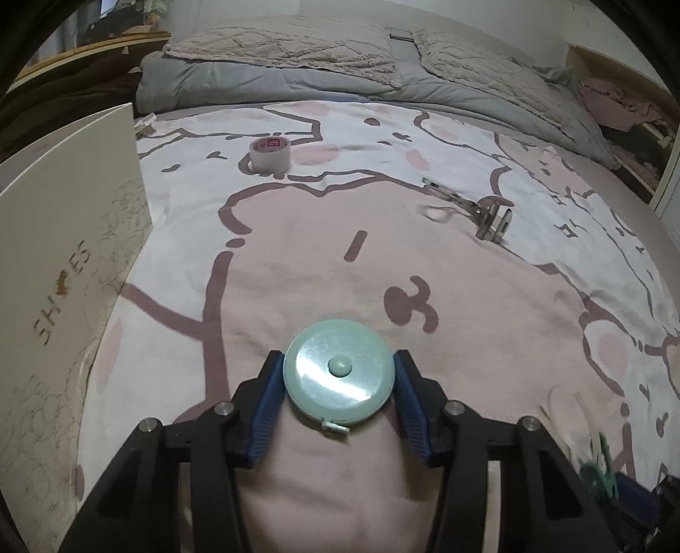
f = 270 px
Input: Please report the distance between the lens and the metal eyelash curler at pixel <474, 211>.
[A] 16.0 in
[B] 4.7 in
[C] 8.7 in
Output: [C]
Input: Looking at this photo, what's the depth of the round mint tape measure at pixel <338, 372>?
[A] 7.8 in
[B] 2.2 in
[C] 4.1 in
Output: [C]
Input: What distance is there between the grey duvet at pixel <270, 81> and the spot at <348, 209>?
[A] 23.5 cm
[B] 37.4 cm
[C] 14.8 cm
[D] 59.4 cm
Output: [D]
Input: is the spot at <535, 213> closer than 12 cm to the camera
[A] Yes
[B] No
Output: [B]
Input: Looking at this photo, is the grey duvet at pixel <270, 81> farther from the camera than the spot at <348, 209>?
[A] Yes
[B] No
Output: [A]
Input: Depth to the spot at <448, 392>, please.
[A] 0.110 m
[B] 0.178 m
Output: [A]
